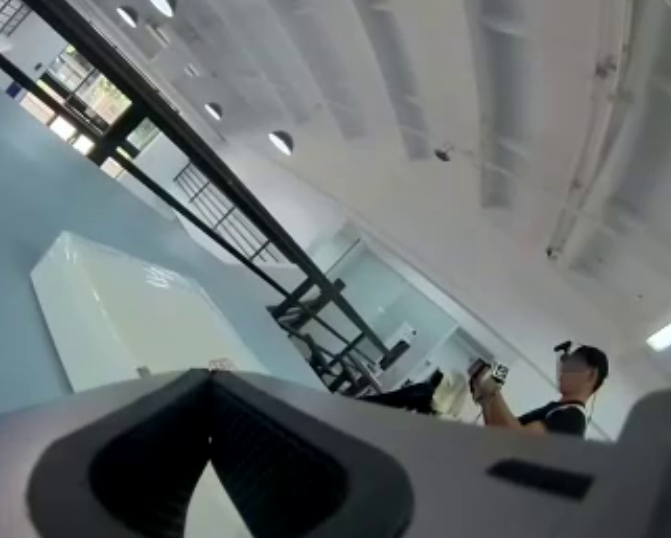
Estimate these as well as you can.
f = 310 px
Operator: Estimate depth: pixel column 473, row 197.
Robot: ~4.7 meters
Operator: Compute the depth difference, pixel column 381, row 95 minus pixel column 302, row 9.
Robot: ~0.9 meters
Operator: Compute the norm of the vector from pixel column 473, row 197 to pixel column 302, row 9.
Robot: ~3.5 meters
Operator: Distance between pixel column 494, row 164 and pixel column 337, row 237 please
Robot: ~2.7 meters
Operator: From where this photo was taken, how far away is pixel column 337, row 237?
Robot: ~5.6 meters
